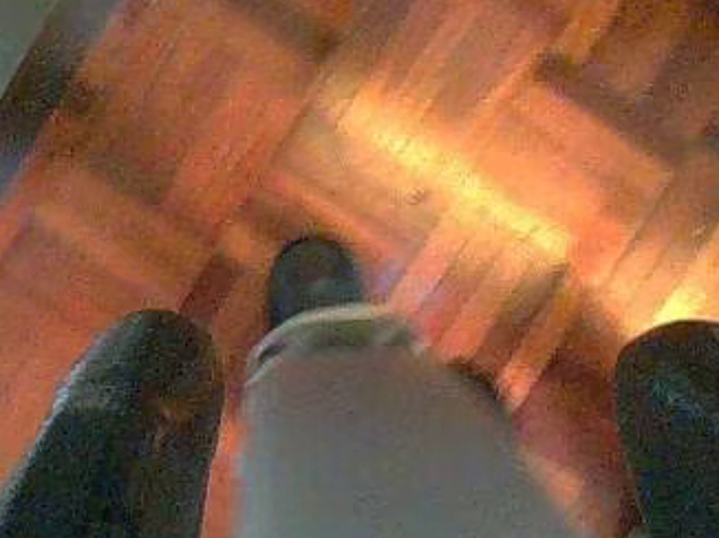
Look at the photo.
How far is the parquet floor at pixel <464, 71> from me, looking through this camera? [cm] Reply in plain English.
The distance between the lens and the parquet floor at pixel <464, 71> is 63.5 centimetres.
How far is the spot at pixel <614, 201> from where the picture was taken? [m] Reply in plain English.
In camera coordinates, the spot at pixel <614, 201> has a depth of 0.645 metres.
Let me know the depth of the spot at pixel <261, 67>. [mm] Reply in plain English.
From the lens, the spot at pixel <261, 67> is about 628 millimetres away.
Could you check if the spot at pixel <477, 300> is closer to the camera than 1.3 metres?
Yes.
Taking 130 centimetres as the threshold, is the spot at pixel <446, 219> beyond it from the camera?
No.
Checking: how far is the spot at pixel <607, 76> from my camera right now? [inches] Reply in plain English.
The estimated depth of the spot at pixel <607, 76> from the camera is 25.1 inches.
